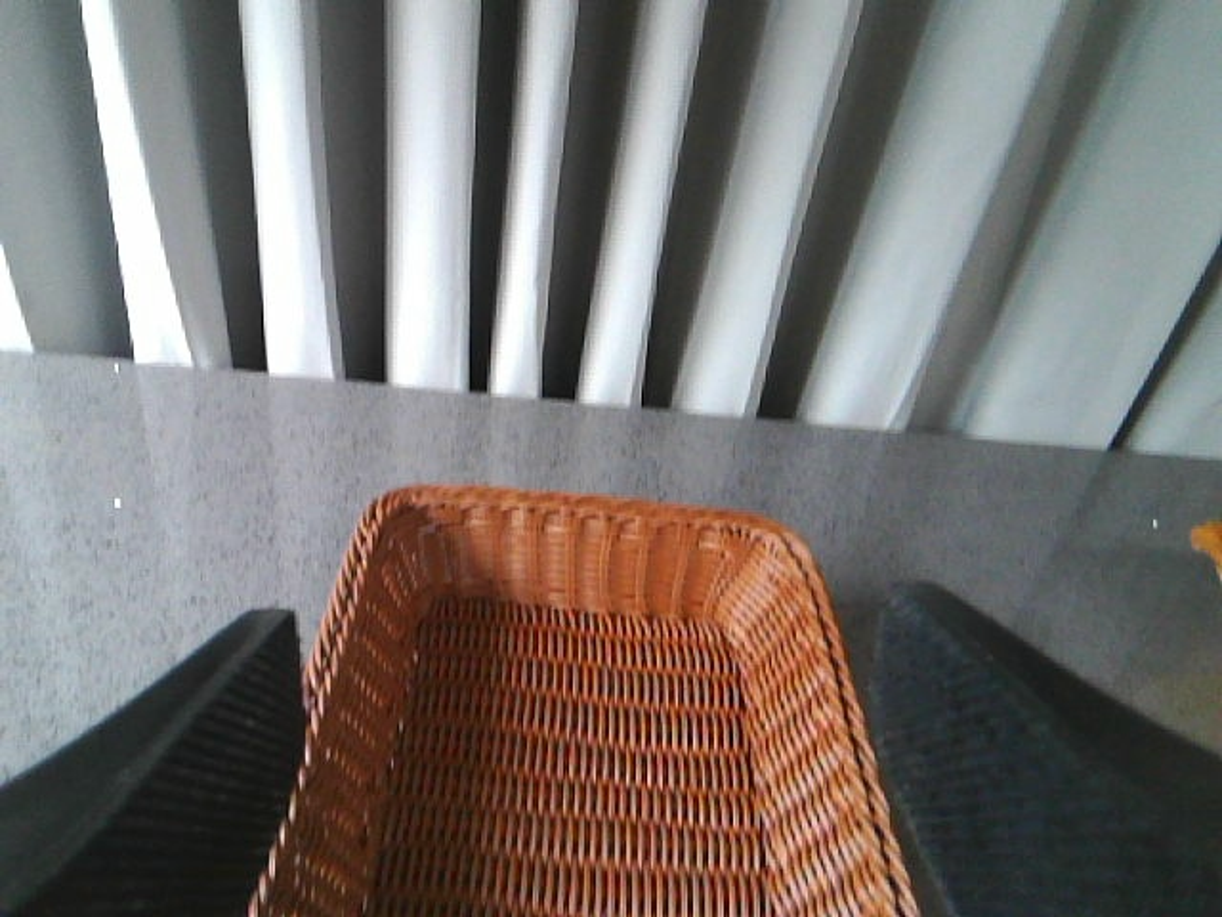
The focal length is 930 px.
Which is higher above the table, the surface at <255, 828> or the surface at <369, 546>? surface at <255, 828>
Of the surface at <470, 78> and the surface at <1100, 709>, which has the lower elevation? surface at <470, 78>
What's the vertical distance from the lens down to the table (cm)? 39.4
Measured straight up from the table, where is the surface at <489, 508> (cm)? 6.4
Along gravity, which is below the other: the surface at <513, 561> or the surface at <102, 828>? surface at <513, 561>
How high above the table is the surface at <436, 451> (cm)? 0.0
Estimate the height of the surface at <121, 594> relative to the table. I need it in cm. 0.0
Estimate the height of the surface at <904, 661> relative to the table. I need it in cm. 32.3
